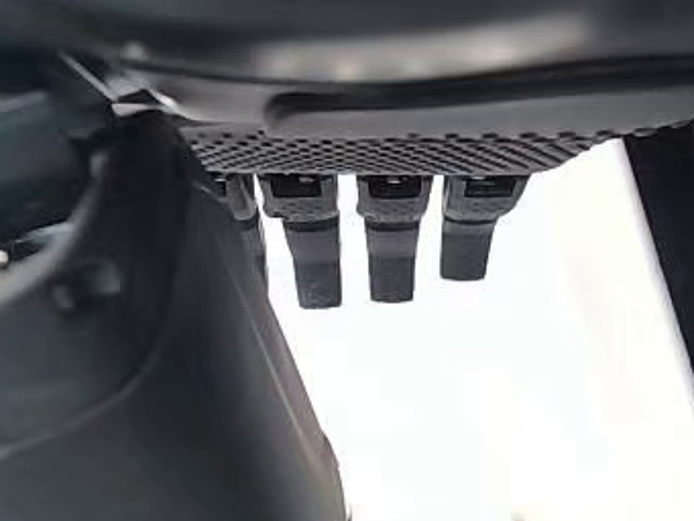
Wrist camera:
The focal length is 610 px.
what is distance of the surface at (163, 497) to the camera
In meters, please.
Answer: 0.07 metres
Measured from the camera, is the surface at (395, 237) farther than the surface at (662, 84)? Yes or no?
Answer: Yes
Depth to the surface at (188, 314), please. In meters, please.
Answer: 0.07 metres
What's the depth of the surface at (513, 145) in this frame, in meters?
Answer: 0.08 metres
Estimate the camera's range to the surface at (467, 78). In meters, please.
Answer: 0.06 metres
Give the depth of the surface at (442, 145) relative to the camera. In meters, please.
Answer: 0.08 metres
